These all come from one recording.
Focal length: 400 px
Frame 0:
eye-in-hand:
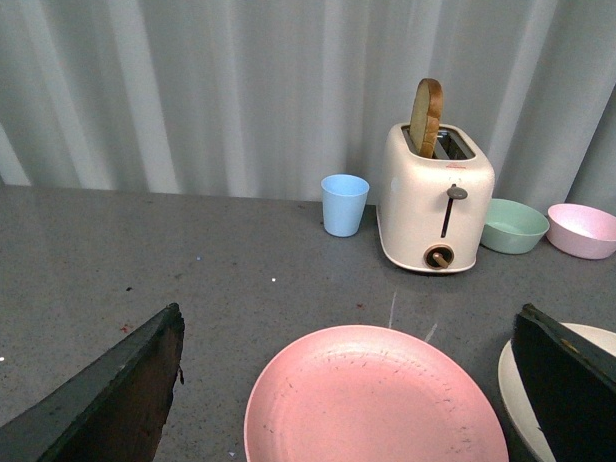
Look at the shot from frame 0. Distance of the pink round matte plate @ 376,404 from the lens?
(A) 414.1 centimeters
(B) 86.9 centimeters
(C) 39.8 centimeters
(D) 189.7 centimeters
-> C
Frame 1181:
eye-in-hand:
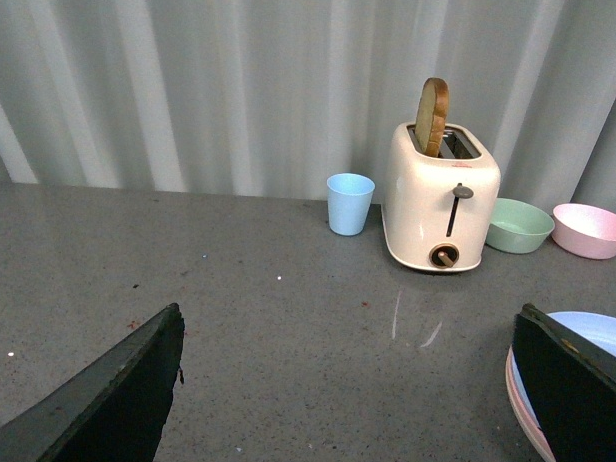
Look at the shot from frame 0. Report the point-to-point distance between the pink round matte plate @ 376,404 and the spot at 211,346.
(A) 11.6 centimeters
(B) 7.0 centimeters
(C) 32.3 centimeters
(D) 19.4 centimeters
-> D
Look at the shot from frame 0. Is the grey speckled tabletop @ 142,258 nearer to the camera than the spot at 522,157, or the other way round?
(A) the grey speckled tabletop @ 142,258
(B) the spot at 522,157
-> A
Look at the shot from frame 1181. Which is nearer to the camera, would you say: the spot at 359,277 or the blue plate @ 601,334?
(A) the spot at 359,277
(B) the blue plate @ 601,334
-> B
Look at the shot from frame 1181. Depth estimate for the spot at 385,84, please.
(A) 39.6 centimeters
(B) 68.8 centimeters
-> B
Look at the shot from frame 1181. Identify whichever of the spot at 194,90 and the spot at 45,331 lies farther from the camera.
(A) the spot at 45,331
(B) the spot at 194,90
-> B
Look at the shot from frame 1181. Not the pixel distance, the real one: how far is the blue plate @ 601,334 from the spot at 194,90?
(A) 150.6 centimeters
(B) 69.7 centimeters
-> B
